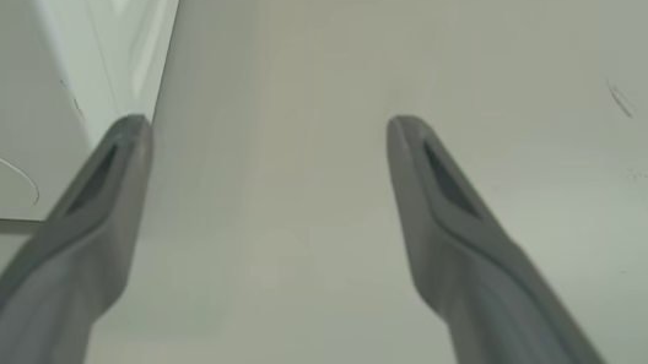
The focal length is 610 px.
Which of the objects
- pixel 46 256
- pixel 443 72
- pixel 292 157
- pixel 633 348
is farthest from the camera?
pixel 443 72

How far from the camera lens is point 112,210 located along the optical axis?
0.081 metres

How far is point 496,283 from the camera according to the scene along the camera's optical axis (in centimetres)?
7.9

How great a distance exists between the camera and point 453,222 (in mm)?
87

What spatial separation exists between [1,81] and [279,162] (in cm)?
27.6

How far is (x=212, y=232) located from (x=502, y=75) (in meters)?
0.343

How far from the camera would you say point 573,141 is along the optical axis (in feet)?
1.971

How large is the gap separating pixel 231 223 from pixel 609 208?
1.074 ft

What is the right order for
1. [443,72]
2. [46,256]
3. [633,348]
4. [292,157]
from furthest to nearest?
[443,72], [292,157], [633,348], [46,256]

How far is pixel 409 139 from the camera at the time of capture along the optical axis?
0.103 metres

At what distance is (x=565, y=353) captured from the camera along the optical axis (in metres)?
0.072

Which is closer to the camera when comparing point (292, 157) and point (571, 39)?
point (292, 157)

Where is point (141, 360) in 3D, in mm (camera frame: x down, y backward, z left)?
(128, -445, 132)

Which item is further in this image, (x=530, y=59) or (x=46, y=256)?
(x=530, y=59)

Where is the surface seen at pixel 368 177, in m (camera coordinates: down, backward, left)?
(-0.006, -0.553, -0.038)

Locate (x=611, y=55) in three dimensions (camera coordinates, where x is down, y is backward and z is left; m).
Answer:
(-0.137, -0.672, -0.307)

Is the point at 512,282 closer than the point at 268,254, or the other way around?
the point at 512,282

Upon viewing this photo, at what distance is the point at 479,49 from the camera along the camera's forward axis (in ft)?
2.153

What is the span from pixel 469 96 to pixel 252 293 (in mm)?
298

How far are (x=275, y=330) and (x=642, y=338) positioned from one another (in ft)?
0.897

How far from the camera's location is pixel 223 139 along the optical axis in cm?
55.8

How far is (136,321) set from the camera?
45.9cm

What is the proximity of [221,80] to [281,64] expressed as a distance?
0.217 feet
